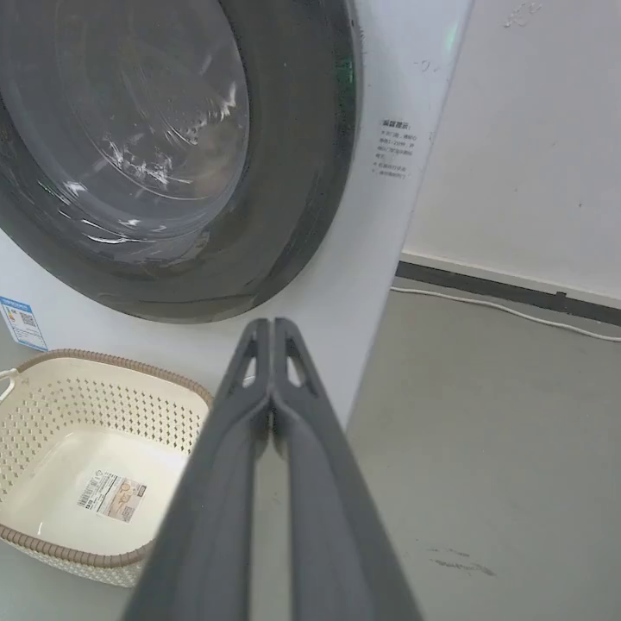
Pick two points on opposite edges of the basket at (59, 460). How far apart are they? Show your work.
Physical size ≈ 25.3 cm
Endpoints: (21, 550), (104, 355)
Apparent size = √((104 − 21)² + (550 − 355)²) = 212 px
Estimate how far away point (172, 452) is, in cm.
63.2
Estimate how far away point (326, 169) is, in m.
0.33
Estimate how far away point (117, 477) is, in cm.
60.9
